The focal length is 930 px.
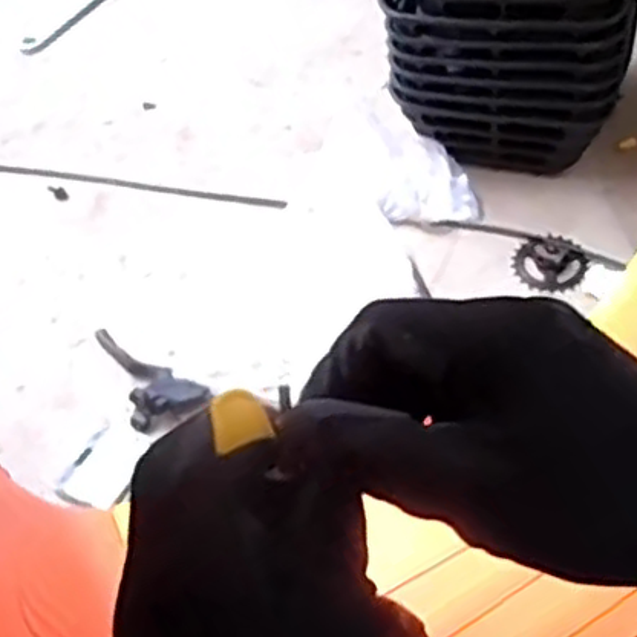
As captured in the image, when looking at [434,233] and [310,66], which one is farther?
[310,66]

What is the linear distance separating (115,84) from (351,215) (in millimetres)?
462

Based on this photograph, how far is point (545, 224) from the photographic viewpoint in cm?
111.9

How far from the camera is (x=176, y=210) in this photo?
3.813 ft

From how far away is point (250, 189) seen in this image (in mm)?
1161

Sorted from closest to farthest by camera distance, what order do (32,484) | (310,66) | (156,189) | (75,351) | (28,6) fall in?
(32,484) → (75,351) → (156,189) → (310,66) → (28,6)

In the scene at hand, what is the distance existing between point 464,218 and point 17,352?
540mm

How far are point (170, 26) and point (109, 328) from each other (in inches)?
23.36

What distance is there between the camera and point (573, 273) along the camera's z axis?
106.2 centimetres

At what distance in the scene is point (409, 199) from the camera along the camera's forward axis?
1118 millimetres

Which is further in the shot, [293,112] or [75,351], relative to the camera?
[293,112]

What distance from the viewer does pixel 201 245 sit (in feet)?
3.70

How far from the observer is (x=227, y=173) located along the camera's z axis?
1.19 m

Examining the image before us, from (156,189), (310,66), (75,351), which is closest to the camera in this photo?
(75,351)

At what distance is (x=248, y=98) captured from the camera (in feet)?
4.31

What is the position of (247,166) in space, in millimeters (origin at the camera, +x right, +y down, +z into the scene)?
(-90, -195, 1200)

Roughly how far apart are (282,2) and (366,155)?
1.537 feet

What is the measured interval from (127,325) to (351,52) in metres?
0.56

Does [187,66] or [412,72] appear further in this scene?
[187,66]

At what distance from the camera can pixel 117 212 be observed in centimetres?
117.4

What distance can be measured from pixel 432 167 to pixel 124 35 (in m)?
0.57

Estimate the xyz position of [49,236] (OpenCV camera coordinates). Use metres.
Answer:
(-0.325, -0.100, 1.158)

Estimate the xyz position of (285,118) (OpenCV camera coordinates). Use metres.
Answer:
(-0.044, -0.271, 1.269)
